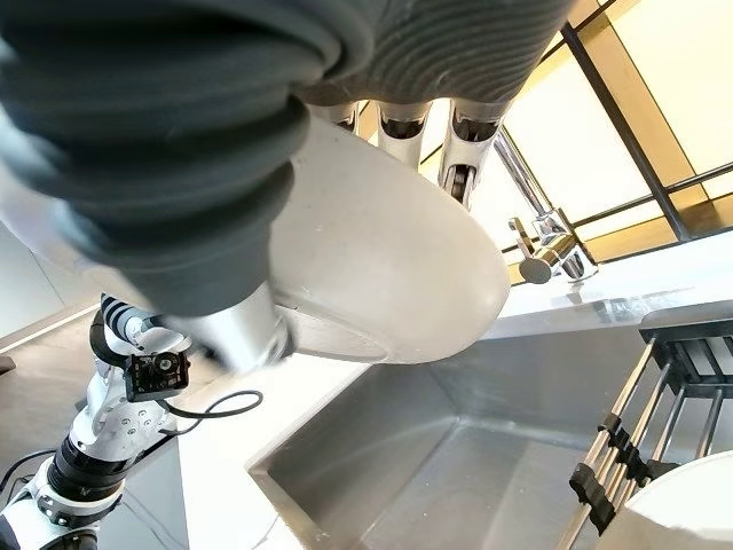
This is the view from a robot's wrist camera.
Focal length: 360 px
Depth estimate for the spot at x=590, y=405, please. Somewhere near 48.2 cm.
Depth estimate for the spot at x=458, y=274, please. Somewhere near 9.3 cm.
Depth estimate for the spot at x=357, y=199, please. Somewhere near 7.5 cm.
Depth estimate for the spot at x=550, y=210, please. Somewhere near 44.4 cm.
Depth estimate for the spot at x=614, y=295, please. Somewhere near 43.9 cm.
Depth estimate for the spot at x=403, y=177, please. Somewhere near 7.7 cm.
